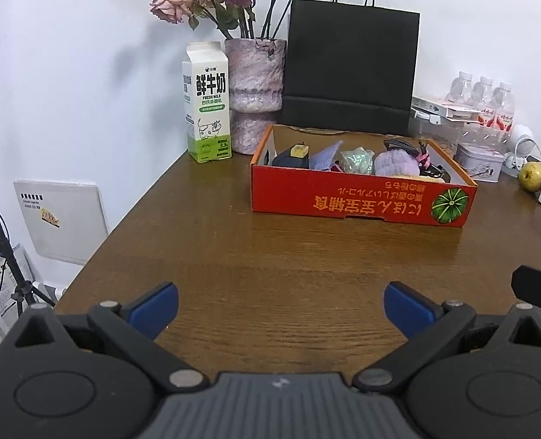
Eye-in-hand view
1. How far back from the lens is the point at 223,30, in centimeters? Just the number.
53.7
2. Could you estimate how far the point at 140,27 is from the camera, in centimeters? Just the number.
64.5
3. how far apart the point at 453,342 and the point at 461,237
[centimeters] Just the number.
40.6
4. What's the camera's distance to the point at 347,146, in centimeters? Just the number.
61.5
